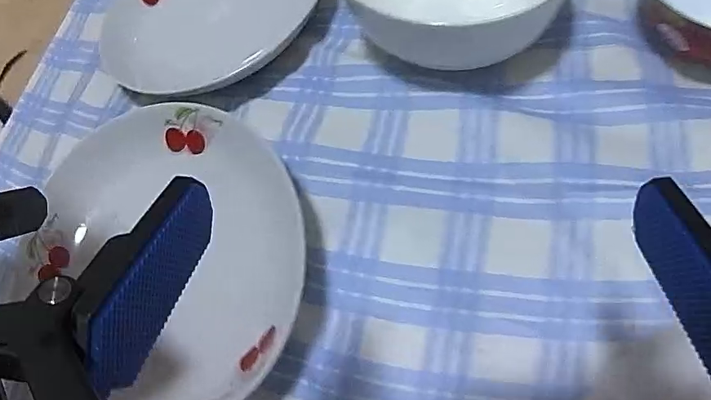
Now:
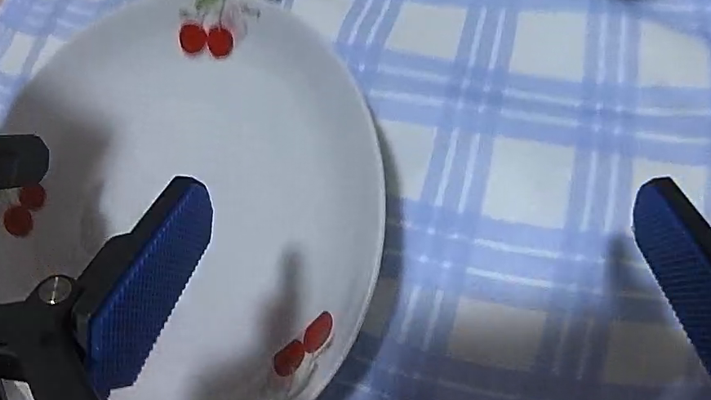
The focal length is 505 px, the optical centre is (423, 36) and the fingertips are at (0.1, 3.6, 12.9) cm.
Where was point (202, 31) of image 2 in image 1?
[182, 134]
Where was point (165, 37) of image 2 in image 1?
[155, 138]
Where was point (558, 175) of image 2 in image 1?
[435, 231]
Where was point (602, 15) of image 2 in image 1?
[471, 110]
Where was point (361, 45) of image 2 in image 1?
[296, 141]
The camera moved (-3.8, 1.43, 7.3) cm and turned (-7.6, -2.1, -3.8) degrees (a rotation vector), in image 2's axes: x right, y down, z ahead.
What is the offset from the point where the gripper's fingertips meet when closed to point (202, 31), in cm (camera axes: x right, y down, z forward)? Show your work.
Same point in image 1: (182, 134)
Lens distortion: too large to triangulate
Estimated depth ≈ 20.2 cm
Right of the camera ≈ -9.5 cm
Down from the camera ≈ -0.2 cm
From the fingertips = (right, down, depth) - fingertips = (-9.5, -0.2, 20.2) - (0.1, 3.6, 12.9) = (-9.6, -3.8, 7.3) cm
Would the fingertips close on that exact spot? no
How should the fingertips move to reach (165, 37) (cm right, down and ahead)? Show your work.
Same point in image 1: (155, 138)
Lens distortion: too large to triangulate
Estimated depth ≈ 20.3 cm
Right of the camera ≈ -11.4 cm
Down from the camera ≈ 0.0 cm
From the fingertips = (right, down, depth) - fingertips = (-11.4, 0.0, 20.3) - (0.1, 3.6, 12.9) = (-11.5, -3.6, 7.4) cm
Would the fingertips close on that exact spot? no
